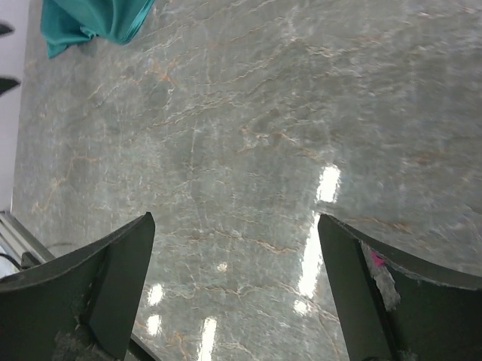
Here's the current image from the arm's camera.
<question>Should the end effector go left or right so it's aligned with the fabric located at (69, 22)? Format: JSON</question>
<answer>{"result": "left"}</answer>
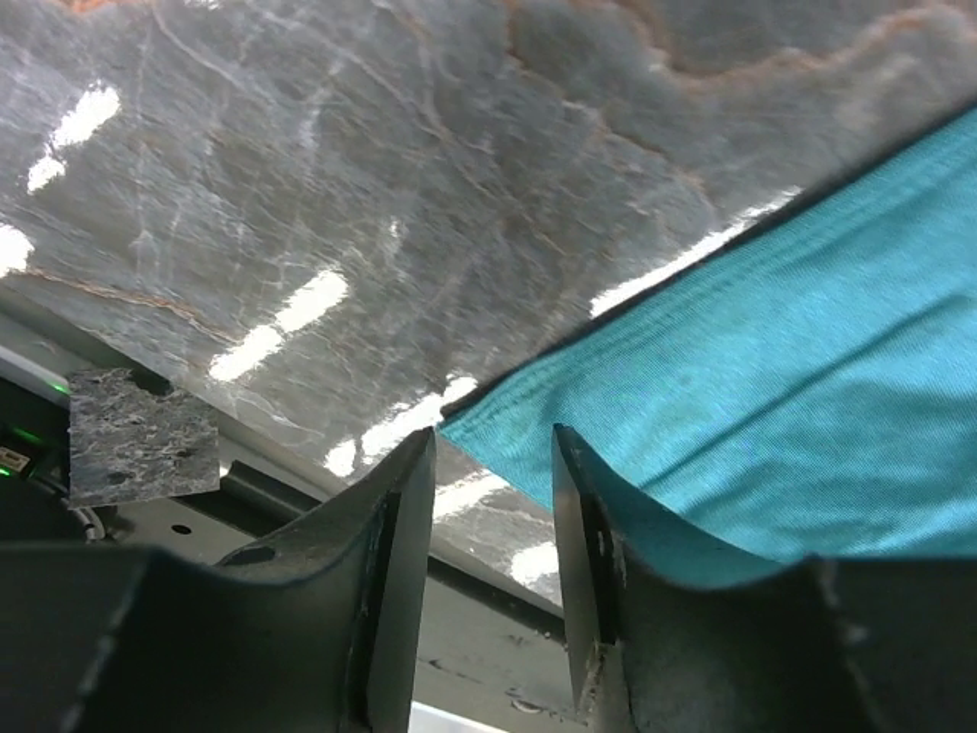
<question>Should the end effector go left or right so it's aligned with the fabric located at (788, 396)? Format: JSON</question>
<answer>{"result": "right"}</answer>
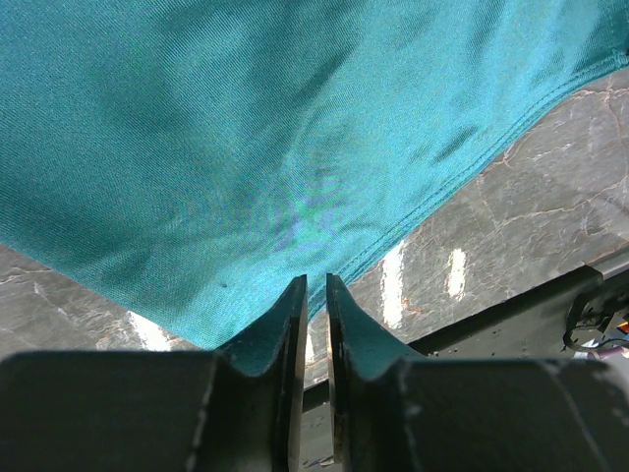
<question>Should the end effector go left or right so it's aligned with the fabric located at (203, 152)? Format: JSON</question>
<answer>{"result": "left"}</answer>
